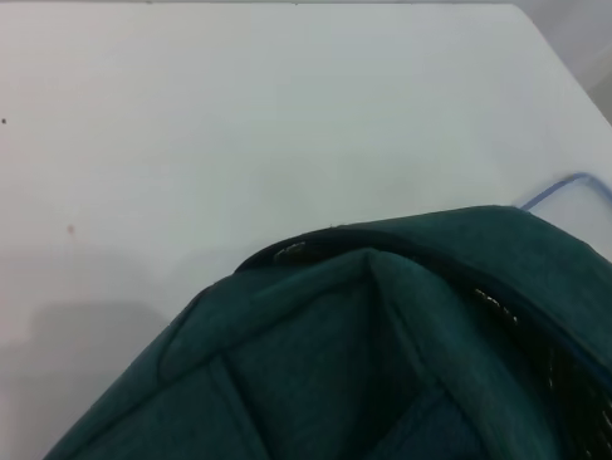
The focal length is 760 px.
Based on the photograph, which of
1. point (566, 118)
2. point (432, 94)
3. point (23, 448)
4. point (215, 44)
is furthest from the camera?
point (566, 118)

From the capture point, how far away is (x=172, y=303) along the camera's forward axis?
1.143 feet

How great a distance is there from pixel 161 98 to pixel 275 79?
0.310 feet

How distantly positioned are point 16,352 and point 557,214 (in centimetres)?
45.1

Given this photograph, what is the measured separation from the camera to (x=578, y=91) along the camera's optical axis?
30.56 inches

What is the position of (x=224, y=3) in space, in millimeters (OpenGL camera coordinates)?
(-52, 145, -491)

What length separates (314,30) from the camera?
54.0 centimetres

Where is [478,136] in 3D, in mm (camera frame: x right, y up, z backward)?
(136, 74, -604)

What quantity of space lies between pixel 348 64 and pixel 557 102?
282 mm

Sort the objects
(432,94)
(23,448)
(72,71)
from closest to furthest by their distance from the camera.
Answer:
(23,448), (72,71), (432,94)

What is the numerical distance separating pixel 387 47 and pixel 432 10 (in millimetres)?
106

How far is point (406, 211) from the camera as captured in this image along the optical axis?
0.49 metres

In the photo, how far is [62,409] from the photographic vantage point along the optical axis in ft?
0.96

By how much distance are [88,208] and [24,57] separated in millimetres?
85

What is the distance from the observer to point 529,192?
606 mm

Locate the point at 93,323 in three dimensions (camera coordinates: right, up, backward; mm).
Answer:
(-88, -39, -320)

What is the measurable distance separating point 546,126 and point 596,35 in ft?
1.76

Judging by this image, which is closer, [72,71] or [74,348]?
[74,348]

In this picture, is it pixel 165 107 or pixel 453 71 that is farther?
pixel 453 71

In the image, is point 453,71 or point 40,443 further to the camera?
point 453,71

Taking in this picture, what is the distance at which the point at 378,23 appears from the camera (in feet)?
1.97

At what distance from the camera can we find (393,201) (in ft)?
1.61

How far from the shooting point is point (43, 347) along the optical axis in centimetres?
30.2
